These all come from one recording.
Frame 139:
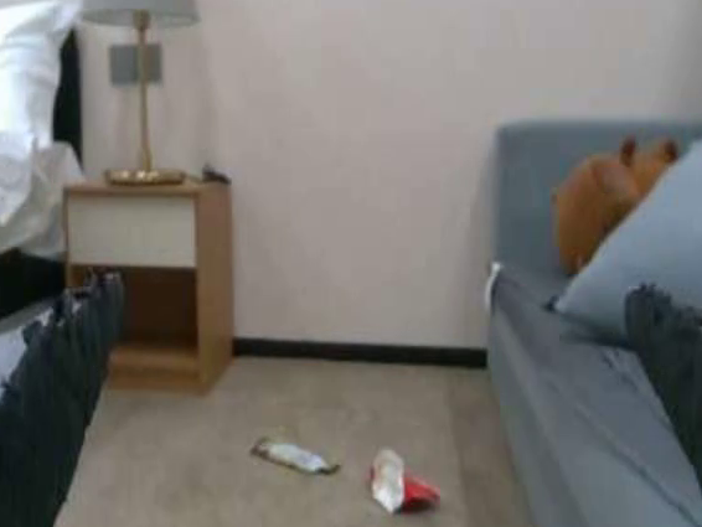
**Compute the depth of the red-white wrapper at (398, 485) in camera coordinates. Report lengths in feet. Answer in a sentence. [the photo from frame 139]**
Along the camera's viewing axis, the red-white wrapper at (398, 485) is 3.9 ft out.

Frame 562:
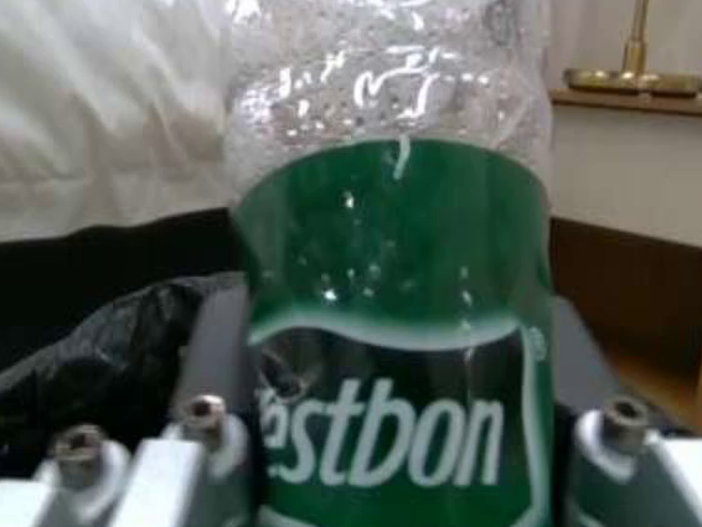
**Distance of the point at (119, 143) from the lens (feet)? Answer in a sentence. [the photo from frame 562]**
The estimated depth of the point at (119, 143) from the camera is 1.9 ft.

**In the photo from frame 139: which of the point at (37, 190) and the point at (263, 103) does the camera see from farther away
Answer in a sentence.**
Seen from the camera, of the point at (37, 190) and the point at (263, 103) the further one is the point at (263, 103).

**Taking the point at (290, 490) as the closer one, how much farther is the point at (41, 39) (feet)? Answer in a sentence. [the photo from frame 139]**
The extra depth of the point at (41, 39) over the point at (290, 490) is 1.9 ft.

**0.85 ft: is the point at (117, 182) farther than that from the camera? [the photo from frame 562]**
yes

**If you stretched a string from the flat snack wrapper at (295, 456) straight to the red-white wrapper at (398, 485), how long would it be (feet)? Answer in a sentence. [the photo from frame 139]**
The flat snack wrapper at (295, 456) and the red-white wrapper at (398, 485) sit about 0.9 ft from each other.

